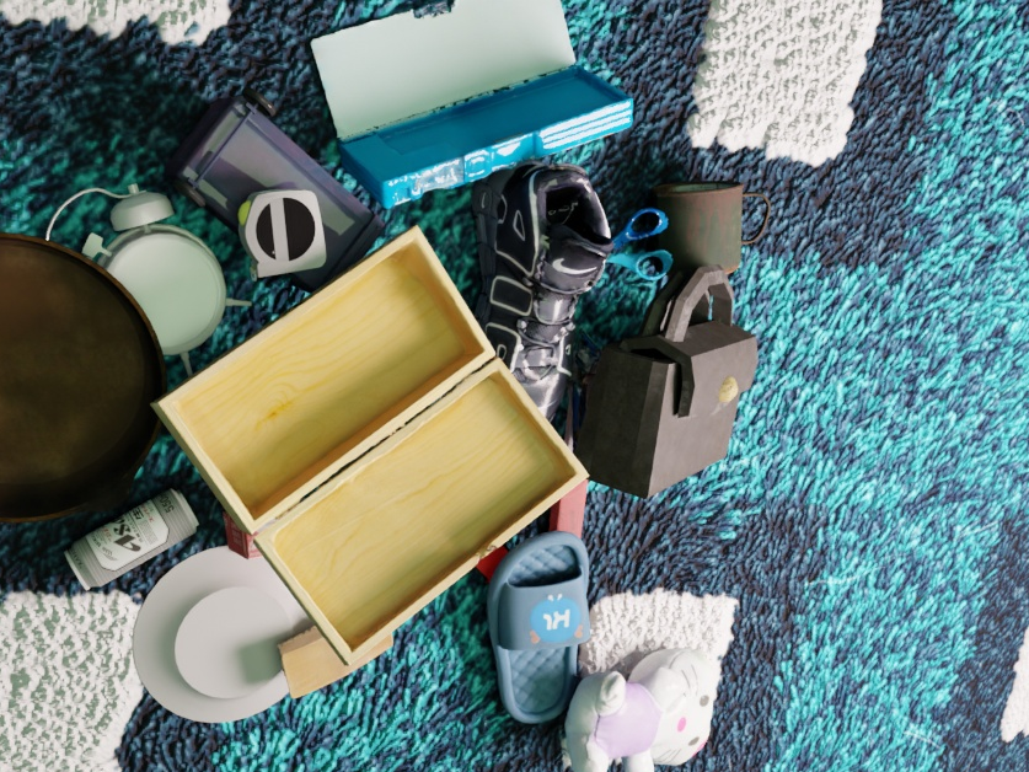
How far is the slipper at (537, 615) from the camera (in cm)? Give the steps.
Edge pixels: (536, 535), (540, 723)
Physical span across the view ≈ 18.4 cm
Span in pixels = √((540 − 536)² + (723 − 535)²) = 188 px
Focal length ≈ 1130 px
Distance = focal length × physical span ÷ span in pixels = 1130 × 18.4 ÷ 188 = 110.6 cm
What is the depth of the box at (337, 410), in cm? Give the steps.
Edge pixels: (279, 318), (459, 578)
Physical span across the view ≈ 24.8 cm
Span in pixels = √((459 − 279)² + (578 − 318)²) = 316 px
Distance = focal length × physical span ÷ span in pixels = 1130 × 24.8 ÷ 316 = 88.7 cm
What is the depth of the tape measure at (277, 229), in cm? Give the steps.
Edge pixels: (274, 189), (289, 273)
Physical span across the view ≈ 6.5 cm
Span in pixels = √((289 − 274)² + (273 − 189)²) = 85 px
Distance = focal length × physical span ÷ span in pixels = 1130 × 6.5 ÷ 85 = 86.4 cm
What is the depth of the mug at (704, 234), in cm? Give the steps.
Edge pixels: (655, 205), (767, 205)
Physical span across the view ≈ 10.7 cm
Span in pixels = 767 − 655 = 112 px
Distance = focal length × physical span ÷ span in pixels = 1130 × 10.7 ÷ 112 = 108.0 cm
